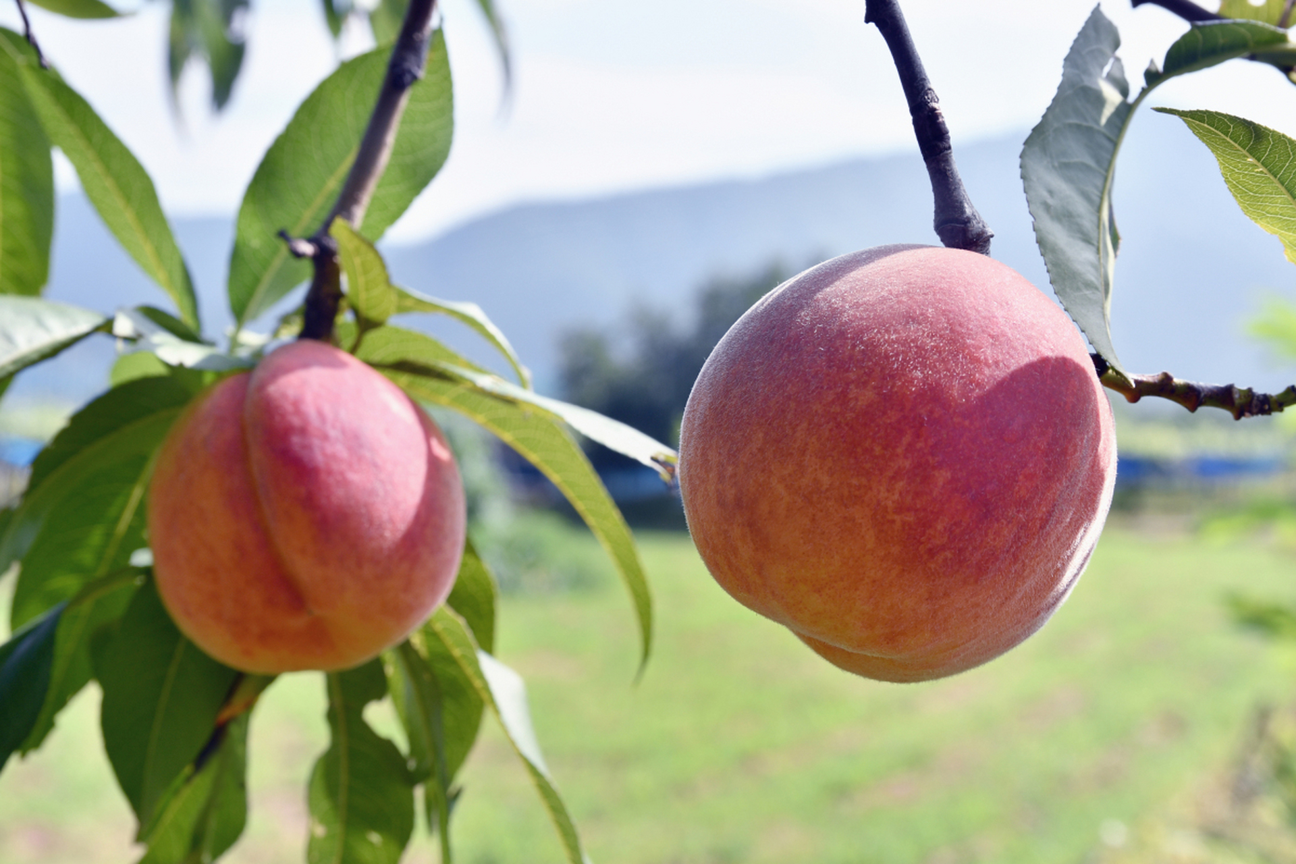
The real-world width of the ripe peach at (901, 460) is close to 78 mm.
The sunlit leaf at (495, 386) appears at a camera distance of 361 mm.
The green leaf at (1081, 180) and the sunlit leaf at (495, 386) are 170 mm apart.
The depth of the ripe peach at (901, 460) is 241 mm.
